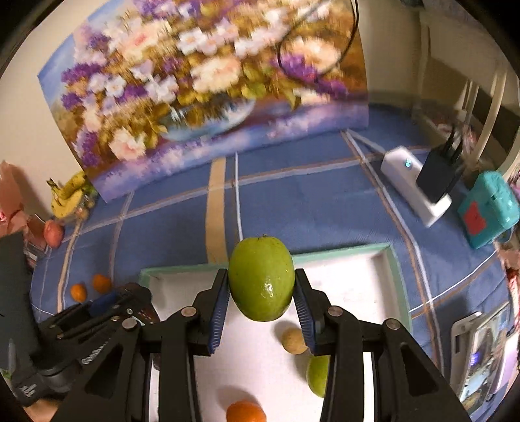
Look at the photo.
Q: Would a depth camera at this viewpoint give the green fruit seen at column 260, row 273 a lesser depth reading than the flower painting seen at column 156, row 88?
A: Yes.
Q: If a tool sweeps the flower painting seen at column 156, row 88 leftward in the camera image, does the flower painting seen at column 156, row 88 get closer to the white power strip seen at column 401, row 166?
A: No.
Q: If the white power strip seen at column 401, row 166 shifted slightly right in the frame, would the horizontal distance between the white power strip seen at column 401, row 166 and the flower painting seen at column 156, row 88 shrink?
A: No.
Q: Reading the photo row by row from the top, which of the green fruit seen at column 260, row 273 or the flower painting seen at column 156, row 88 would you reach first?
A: The flower painting.
